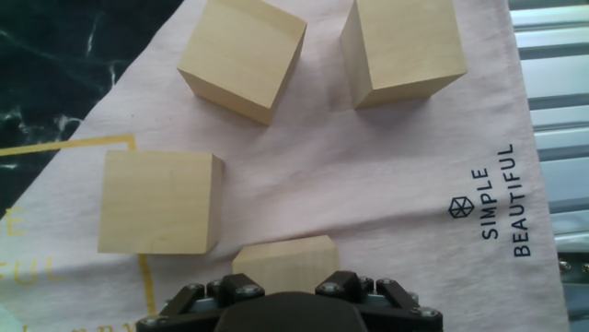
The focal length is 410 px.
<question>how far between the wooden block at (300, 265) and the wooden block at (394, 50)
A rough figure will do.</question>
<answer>14 centimetres</answer>
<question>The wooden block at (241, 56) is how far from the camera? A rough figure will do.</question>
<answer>25 centimetres</answer>
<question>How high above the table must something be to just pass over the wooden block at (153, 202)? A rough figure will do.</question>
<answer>6 centimetres</answer>
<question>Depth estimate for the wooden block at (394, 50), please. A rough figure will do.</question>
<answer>26 centimetres</answer>
